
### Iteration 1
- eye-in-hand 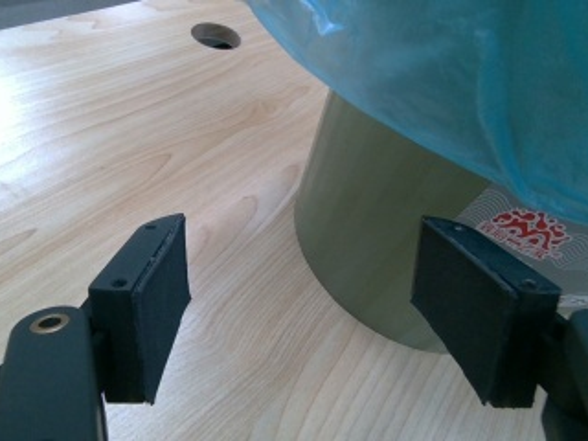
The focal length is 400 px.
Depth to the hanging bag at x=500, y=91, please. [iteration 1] 11.9 cm
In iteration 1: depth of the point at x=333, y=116 19.6 cm

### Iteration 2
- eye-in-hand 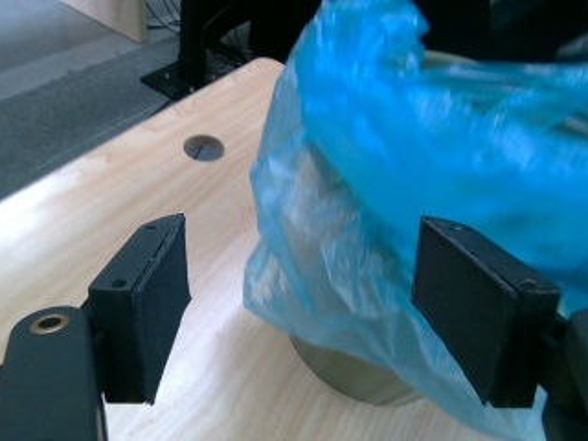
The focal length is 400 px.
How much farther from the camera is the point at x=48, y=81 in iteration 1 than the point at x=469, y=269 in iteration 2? 19.7 cm
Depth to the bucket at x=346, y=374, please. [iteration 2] 29.9 cm
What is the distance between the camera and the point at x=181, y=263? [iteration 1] 9.6 cm
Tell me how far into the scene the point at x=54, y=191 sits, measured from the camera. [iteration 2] 38.5 cm
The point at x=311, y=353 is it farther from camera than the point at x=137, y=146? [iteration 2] No
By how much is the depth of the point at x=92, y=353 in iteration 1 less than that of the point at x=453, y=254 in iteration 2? 2.8 cm
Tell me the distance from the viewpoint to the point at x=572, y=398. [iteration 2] 6.5 cm
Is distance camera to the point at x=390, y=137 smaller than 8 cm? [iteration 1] No
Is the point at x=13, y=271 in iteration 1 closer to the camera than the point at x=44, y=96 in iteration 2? Yes
